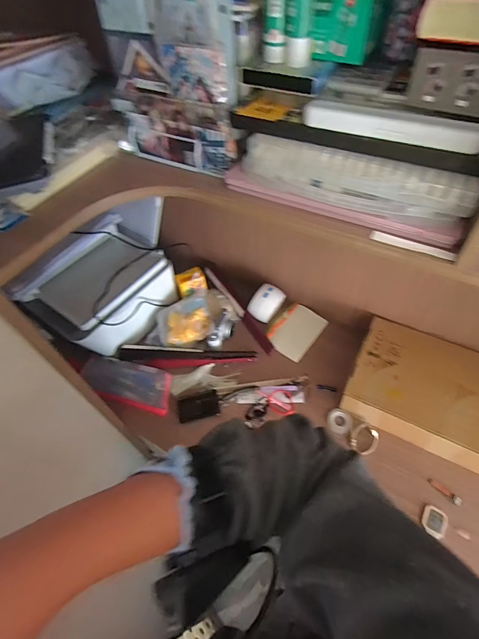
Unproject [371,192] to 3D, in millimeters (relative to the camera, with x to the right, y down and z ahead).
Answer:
(150, -144, 380)

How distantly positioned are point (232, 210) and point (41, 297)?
493 millimetres

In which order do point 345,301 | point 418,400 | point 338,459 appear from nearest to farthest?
1. point 338,459
2. point 418,400
3. point 345,301

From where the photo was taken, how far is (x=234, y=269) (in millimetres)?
943

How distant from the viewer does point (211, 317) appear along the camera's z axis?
0.849m

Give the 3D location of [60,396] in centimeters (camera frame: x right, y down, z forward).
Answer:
(-34.5, 14.9, 68.1)

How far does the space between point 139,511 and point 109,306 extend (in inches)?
23.94

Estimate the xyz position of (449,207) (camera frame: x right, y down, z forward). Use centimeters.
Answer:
(22.3, -11.9, 35.2)

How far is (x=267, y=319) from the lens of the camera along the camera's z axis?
88.9 cm

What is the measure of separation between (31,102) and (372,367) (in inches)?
32.35

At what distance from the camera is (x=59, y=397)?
67.6 centimetres

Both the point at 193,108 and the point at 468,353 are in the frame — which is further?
the point at 468,353

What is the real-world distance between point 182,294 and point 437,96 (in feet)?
2.242

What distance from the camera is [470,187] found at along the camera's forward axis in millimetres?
344

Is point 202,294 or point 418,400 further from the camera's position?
point 202,294

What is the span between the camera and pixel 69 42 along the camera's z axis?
0.657 metres

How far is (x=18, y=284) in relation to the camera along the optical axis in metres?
0.746

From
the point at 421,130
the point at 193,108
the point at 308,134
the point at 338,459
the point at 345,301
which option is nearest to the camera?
the point at 338,459

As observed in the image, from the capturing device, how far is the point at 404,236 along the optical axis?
39.1 centimetres

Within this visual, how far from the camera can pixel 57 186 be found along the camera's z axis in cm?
50.6

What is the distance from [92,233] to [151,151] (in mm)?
398

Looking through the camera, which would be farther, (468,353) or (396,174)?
(468,353)

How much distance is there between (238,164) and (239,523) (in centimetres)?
42.7
